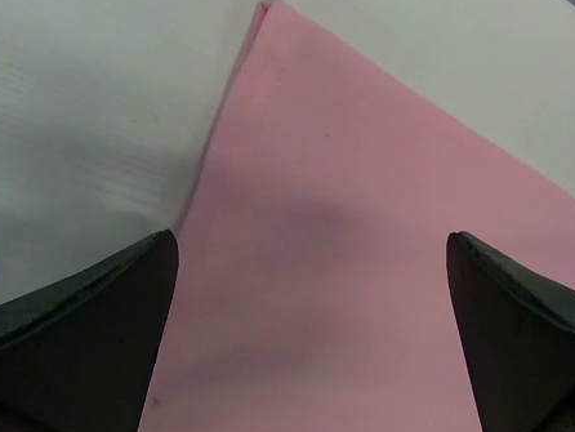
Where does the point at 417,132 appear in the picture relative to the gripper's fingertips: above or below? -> The point at 417,132 appears above the gripper's fingertips in the picture.
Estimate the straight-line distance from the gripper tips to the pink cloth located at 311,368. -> It's 0.080 m.
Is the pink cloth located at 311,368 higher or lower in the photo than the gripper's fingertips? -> The pink cloth located at 311,368 is lower in the photo.
